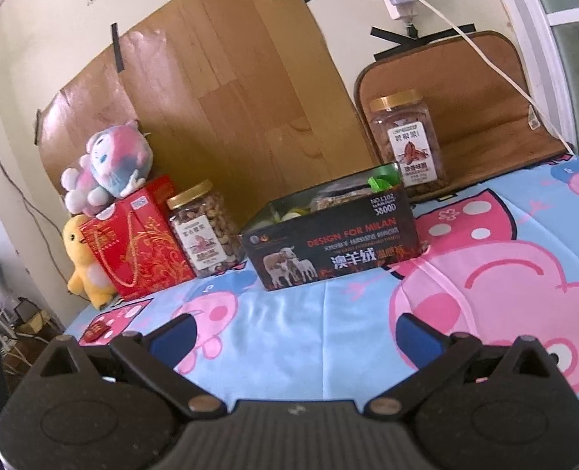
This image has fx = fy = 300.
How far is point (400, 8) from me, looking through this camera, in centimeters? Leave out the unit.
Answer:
39.2
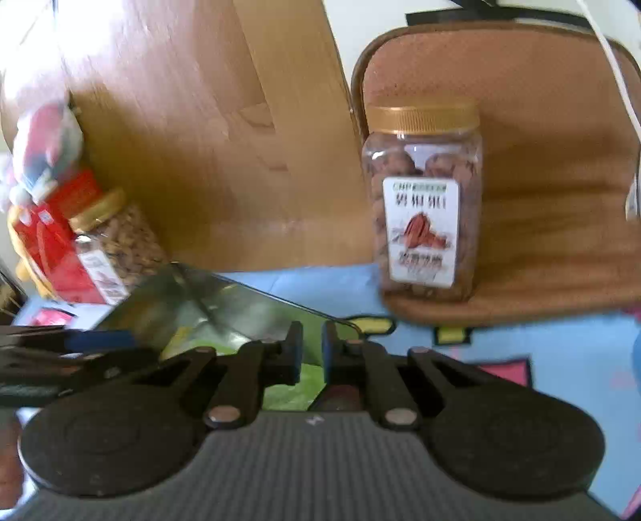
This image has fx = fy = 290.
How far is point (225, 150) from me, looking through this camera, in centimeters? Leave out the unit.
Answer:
33.3
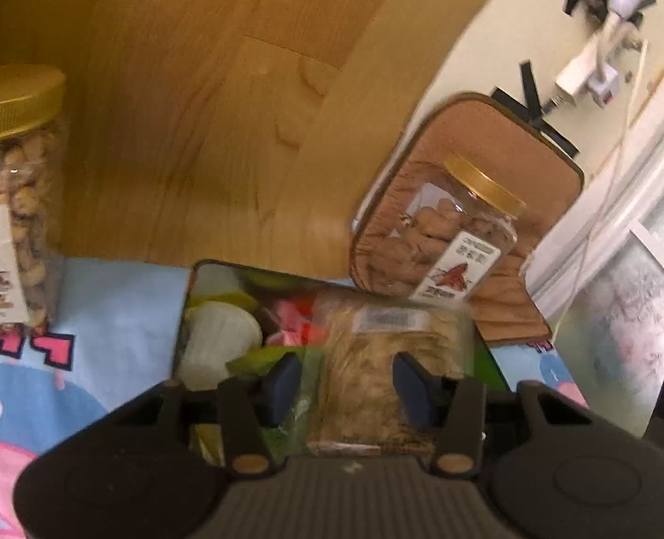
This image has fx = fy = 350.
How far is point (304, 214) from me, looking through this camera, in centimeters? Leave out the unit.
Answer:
35.1
